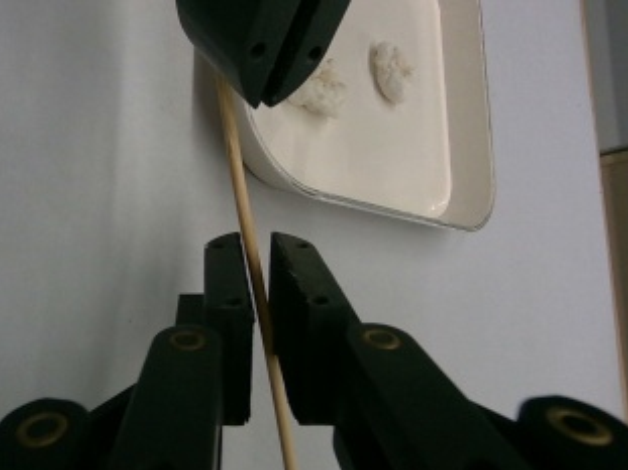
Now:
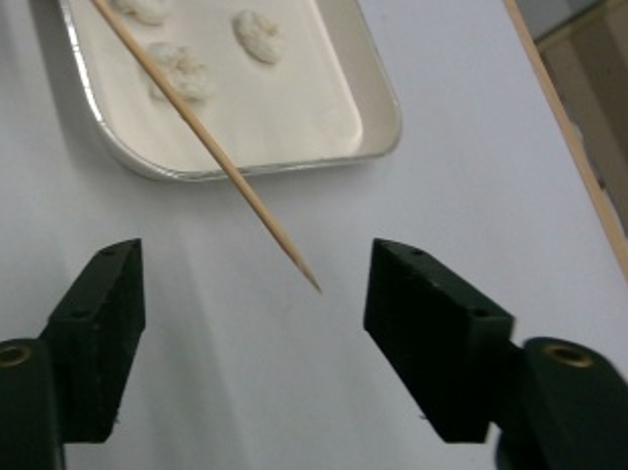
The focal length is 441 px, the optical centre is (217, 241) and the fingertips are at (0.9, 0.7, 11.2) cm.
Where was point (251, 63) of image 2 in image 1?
[375, 96]
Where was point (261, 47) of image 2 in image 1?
[391, 84]
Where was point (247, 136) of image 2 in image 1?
[355, 166]
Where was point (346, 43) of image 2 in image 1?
[462, 108]
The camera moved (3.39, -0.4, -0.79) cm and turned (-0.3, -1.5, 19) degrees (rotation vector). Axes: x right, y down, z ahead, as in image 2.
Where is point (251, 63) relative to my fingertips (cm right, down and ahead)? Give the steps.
Same point in image 1: (375, 96)
Lens distortion: small
Without the rotation = (375, 96) rotated by (0.3, 1.5, -19) degrees = (331, 46)
Parallax in x = 331 - 251 = 80 px
Pixels from centre = 331 - 217 = 114 px
Depth = (focal length * move right - pixels from centre * move ahead) / parallax = (441 * 3.39 - 114 * (-0.79)) / 80 = (1494.99 - (-90.06)) / 80 = 1585.05 / 80 = 19.8 cm
Right of the camera = (x - centre x) * depth / focal length = (251 - 217) * 19.8 / 441 = 1.5 cm
Down from the camera = (y - centre y) * depth / focal length = (63 - 241) * 19.8 / 441 = -8.0 cm
Offset = (right, down, depth) - fingertips = (1.5, -8.0, 19.8) - (0.9, 0.7, 11.2) = (0.6, -8.7, 8.6) cm
Would closing now pinch that exact spot? no
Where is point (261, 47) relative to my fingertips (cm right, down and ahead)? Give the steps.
Same point in image 1: (391, 84)
Lens distortion: small
Without the rotation = (391, 84) rotated by (0.3, 1.5, -19) degrees = (343, 29)
Parallax in x = 343 - 261 = 82 px
Pixels from centre = 343 - 217 = 126 px
Depth = (focal length * move right - pixels from centre * move ahead) / parallax = (441 * 3.39 - 126 * (-0.79)) / 82 = (1494.99 - (-99.54)) / 82 = 1594.53 / 82 = 19.4 cm
Right of the camera = (x - centre x) * depth / focal length = (261 - 217) * 19.4 / 441 = 1.9 cm
Down from the camera = (y - centre y) * depth / focal length = (47 - 241) * 19.4 / 441 = -8.5 cm
Offset = (right, down, depth) - fingertips = (1.9, -8.5, 19.4) - (0.9, 0.7, 11.2) = (1.0, -9.2, 8.2) cm
Would closing now pinch that exact spot? no
